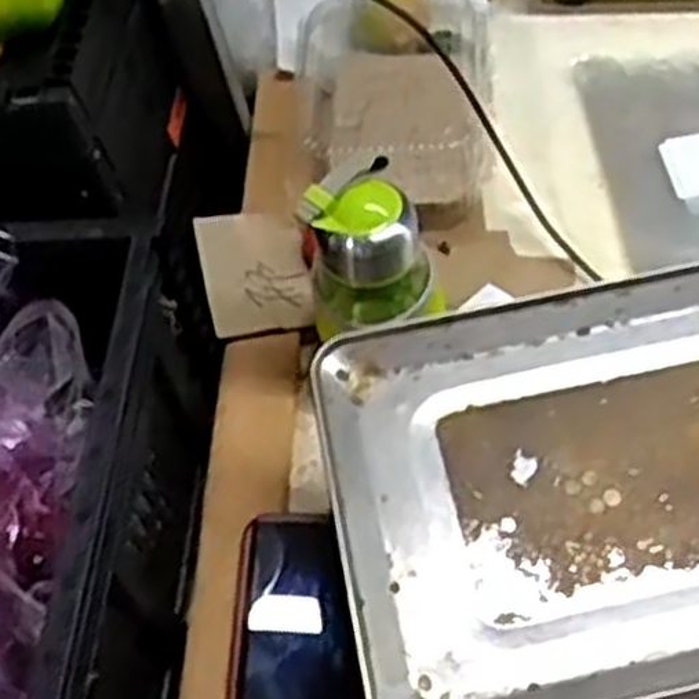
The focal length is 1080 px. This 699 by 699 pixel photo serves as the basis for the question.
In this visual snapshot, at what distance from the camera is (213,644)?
0.610 meters

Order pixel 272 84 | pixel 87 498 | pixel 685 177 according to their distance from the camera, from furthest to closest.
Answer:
pixel 272 84 > pixel 685 177 > pixel 87 498

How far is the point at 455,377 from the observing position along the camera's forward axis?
60.5cm

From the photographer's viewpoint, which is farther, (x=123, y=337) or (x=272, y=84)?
(x=272, y=84)

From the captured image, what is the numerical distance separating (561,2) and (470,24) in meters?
0.114

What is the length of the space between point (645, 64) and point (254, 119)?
32.7 cm

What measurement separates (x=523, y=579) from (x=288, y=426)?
0.739 ft

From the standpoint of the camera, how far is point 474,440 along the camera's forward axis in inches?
22.80

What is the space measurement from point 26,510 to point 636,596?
1.118 feet

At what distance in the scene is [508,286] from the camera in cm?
77.7

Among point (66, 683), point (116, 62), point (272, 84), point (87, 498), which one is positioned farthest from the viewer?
point (272, 84)

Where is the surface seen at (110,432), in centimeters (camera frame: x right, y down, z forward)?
(-11.9, 4.3, 56.6)

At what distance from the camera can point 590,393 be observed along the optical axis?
1.923ft

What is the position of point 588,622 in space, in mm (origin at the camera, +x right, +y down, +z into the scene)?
(116, 132, 507)

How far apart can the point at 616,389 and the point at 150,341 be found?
27.2 centimetres

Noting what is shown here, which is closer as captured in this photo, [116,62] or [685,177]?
[116,62]

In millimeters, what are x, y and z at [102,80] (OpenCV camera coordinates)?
(-146, -161, 674)

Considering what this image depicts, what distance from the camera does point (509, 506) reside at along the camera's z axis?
55.4 centimetres

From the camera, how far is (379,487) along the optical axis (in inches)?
22.26

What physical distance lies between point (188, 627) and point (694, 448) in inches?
11.95

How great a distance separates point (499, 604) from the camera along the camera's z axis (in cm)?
52.2

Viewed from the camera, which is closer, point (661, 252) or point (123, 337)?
point (123, 337)

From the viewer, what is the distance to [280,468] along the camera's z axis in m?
0.691
